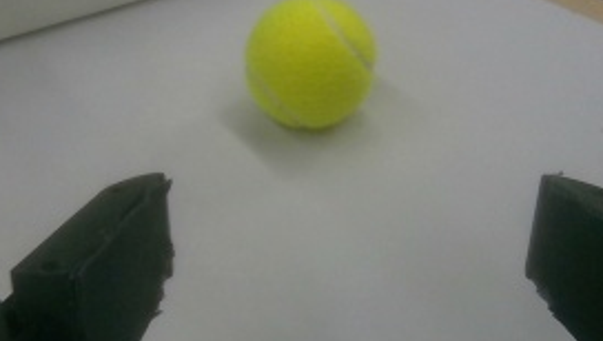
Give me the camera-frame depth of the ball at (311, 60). 218 millimeters.
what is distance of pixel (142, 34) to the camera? 323 millimeters.
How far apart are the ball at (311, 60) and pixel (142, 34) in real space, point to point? 159 millimeters.
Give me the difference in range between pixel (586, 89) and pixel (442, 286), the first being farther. 100 millimeters.
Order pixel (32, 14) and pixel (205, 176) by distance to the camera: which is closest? Pixel (205, 176).
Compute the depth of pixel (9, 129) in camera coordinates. 254 millimeters.
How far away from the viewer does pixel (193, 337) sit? 180 millimeters.
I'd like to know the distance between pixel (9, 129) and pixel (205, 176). 110 millimeters.
